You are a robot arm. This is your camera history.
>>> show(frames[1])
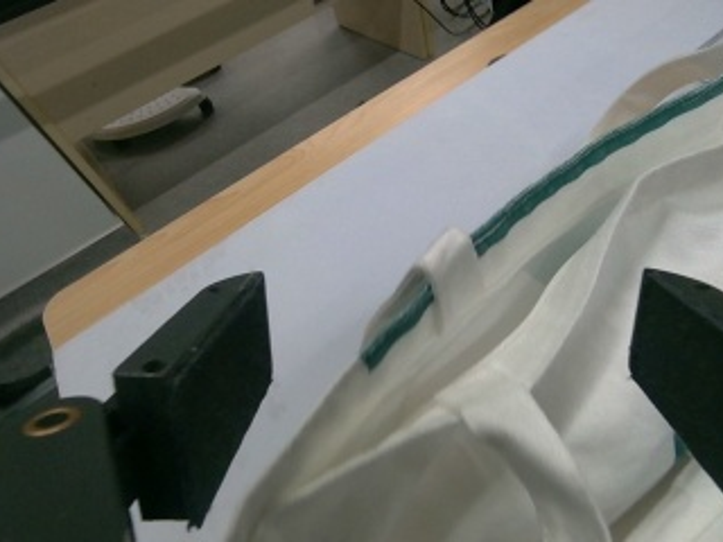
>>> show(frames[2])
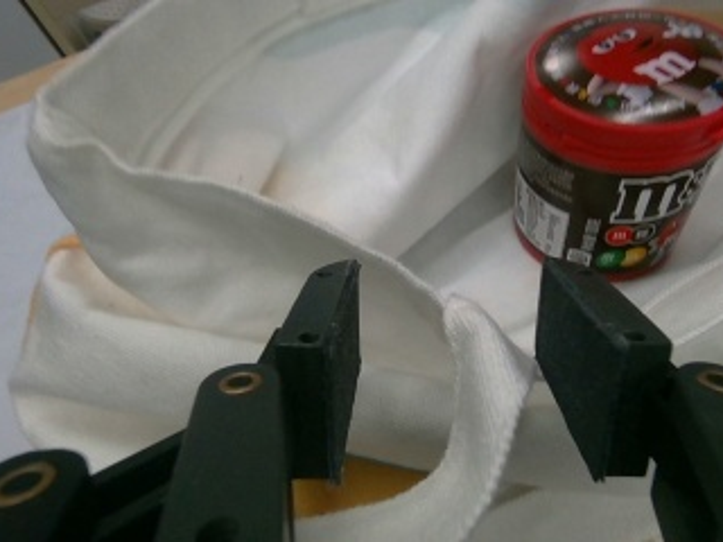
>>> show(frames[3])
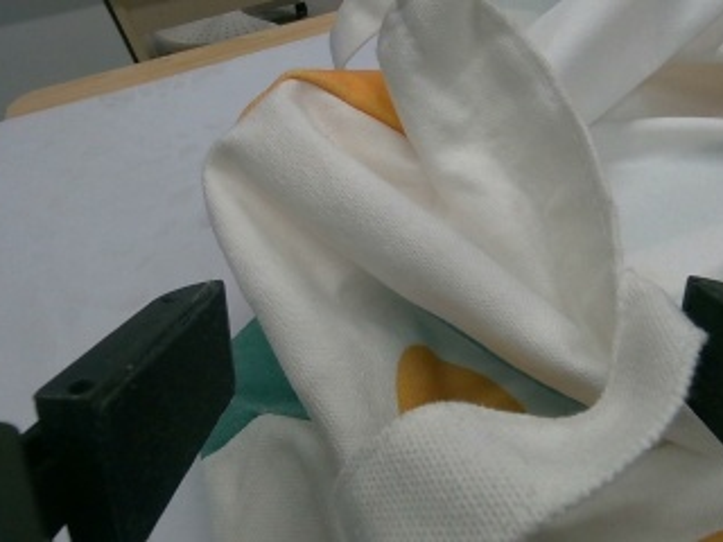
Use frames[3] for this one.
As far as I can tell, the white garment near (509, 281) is 116 millimeters from the camera.
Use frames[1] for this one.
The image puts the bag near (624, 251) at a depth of 171 millimeters.
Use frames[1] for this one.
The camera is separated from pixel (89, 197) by 1324 millimeters.
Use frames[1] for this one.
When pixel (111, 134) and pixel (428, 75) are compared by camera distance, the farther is pixel (111, 134).
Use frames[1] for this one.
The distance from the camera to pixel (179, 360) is 71 millimeters.
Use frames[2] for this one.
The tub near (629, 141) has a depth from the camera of 127 millimeters.
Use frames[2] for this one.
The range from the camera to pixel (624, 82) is 132 millimeters.
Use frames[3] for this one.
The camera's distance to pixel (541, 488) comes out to 59 millimeters.
